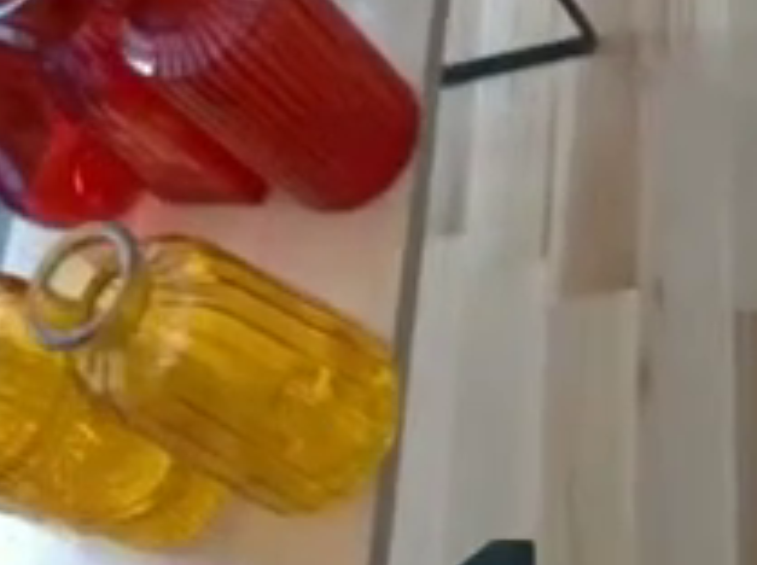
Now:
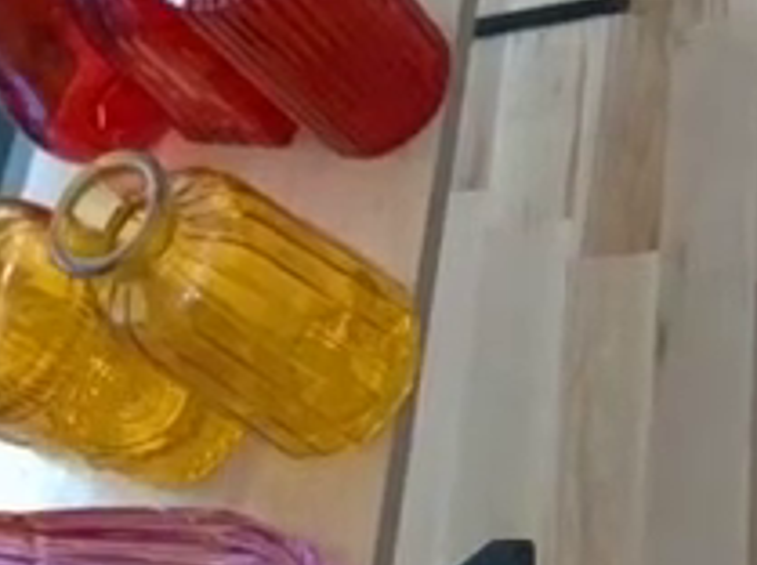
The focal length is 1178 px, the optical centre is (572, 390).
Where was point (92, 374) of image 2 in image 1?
[77, 440]
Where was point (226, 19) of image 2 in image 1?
[194, 85]
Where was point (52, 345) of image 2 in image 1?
[34, 415]
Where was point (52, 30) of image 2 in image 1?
[26, 100]
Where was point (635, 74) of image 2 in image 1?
[605, 114]
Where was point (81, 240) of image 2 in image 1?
[58, 311]
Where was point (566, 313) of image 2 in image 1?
[548, 354]
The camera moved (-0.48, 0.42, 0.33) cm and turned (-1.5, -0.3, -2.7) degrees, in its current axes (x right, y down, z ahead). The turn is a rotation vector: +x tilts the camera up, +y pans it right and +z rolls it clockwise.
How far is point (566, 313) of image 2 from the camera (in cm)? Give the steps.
Match in image 1: (548, 354)
Lens distortion: small
Without the rotation = (548, 354) rotated by (1.5, 0.3, 2.7) degrees = (557, 322)
Parallax in x = 557 − 566 = -9 px, too small to triangulate
Depth by eye ≈ 53.5 cm
